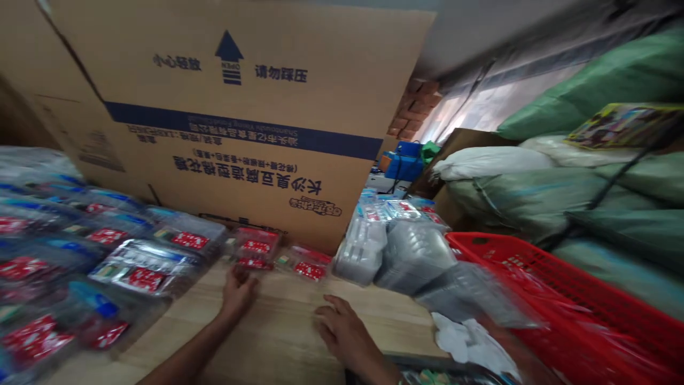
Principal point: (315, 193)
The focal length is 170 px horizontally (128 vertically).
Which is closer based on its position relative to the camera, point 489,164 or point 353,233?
point 353,233

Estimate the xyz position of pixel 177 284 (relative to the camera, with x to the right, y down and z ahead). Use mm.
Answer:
(-307, 267, 376)

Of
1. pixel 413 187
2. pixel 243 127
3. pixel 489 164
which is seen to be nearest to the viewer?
pixel 243 127

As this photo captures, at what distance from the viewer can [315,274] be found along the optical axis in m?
0.446

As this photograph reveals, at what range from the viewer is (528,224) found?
2.218 ft

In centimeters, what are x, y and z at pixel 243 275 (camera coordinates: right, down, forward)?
(-19.8, 30.0, 46.5)

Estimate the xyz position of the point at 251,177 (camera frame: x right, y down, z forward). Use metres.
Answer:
(-0.169, -0.054, 0.447)

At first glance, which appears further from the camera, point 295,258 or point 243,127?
point 295,258

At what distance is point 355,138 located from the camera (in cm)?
33.2

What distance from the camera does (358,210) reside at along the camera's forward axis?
67.8cm

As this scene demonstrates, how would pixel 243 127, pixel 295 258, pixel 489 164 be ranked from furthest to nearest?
pixel 489 164 → pixel 295 258 → pixel 243 127

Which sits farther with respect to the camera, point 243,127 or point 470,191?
point 470,191

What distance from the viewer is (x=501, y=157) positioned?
0.927 meters

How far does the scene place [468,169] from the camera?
1017 millimetres

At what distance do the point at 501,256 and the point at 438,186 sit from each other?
0.789 metres

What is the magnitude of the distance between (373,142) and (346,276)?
0.480 m

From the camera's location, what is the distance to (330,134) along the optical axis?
339mm

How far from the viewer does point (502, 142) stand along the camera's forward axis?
1.050m

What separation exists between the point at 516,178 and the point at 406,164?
88.8cm

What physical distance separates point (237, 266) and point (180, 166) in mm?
403

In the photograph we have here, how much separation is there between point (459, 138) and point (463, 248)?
1.045 metres

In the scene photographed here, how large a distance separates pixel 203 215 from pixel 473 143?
1.618 m

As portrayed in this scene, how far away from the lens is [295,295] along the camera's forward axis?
43.6cm
